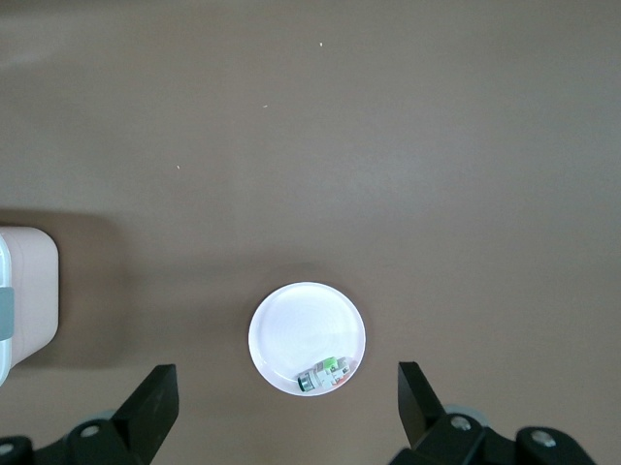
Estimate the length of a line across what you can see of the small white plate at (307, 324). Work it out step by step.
Real span ≈ 18.2 cm
Edges: (266, 379), (347, 298)
Span in the image = sqrt((347 - 266)^2 + (379 - 298)^2) = 115 px
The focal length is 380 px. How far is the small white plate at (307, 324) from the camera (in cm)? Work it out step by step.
Distance = focal length * real span / span in the image = 380 * 18.2 / 115 = 60.1 cm
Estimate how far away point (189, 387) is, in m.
0.61
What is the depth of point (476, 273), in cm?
60.0
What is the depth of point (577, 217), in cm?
59.4
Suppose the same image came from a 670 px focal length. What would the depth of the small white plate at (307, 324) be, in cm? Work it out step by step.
Distance = focal length * real span / span in the image = 670 * 18.2 / 115 = 106.0 cm
